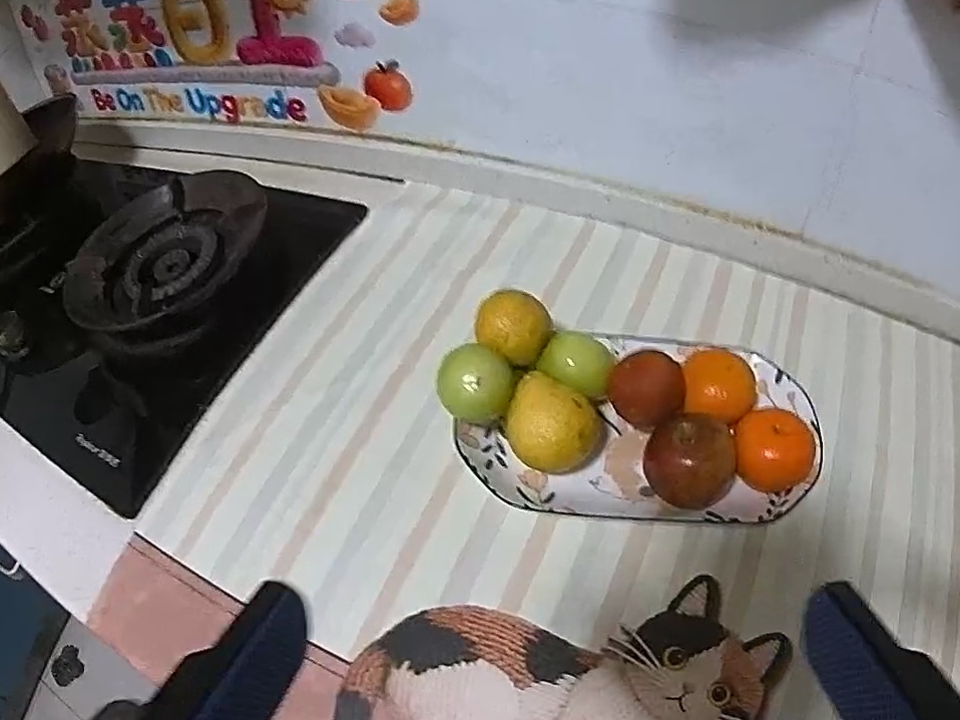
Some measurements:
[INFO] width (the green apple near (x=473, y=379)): 5.0 cm.
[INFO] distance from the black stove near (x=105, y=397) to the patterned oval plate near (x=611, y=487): 46.5 cm.
